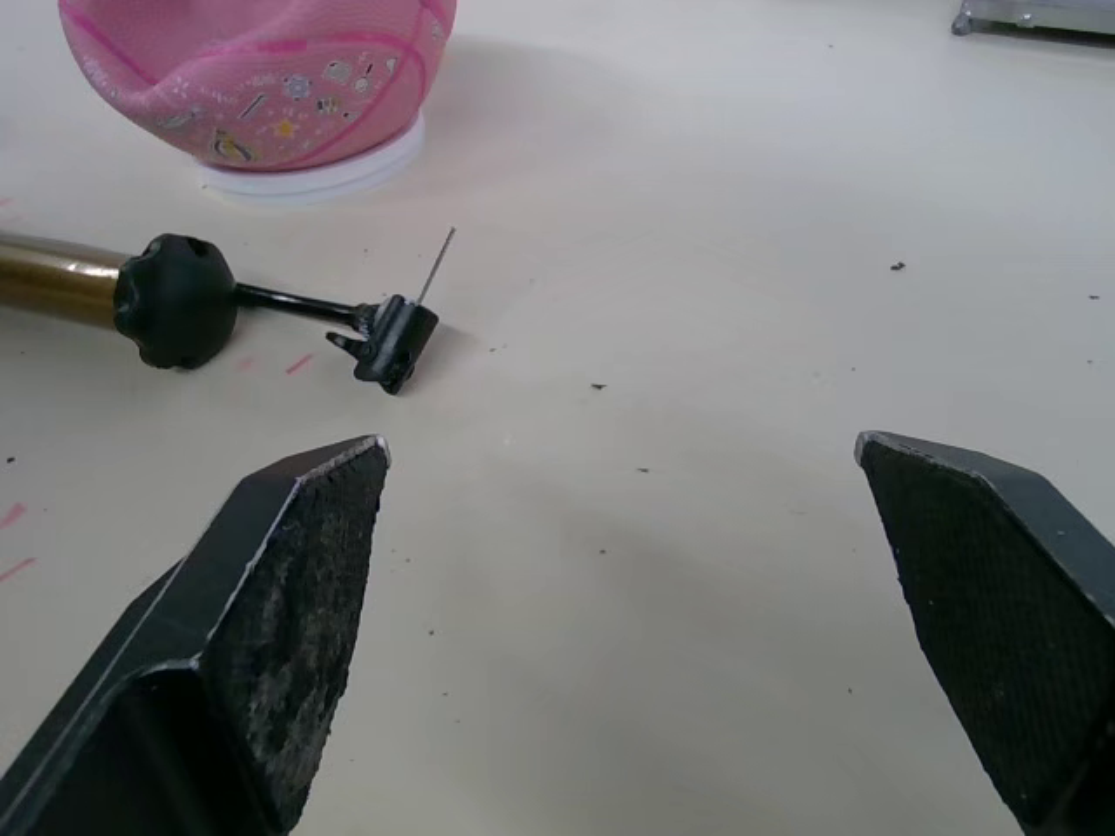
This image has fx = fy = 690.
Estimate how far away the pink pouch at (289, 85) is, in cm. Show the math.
Actual size ≈ 13.5 cm
Edges: (93, 85), (429, 85)
Size in pixels = 429 − 93 = 336 px
Distance = focal length × actual size ÷ size in pixels = 690 × 13.5 ÷ 336 = 27.7 cm
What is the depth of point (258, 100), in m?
0.265
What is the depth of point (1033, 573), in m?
0.066
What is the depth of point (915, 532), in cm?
8.8
